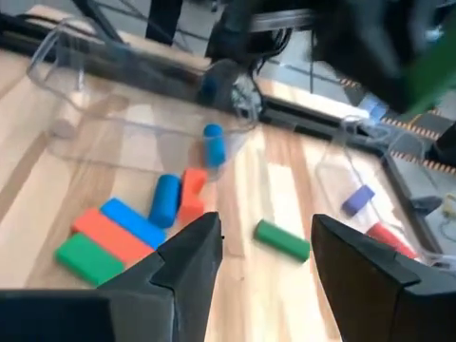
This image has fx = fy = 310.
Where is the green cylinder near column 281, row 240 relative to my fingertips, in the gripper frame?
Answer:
right: 1.7 in, down: 6.5 in and forward: 9.5 in
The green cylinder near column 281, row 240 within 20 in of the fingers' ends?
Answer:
yes
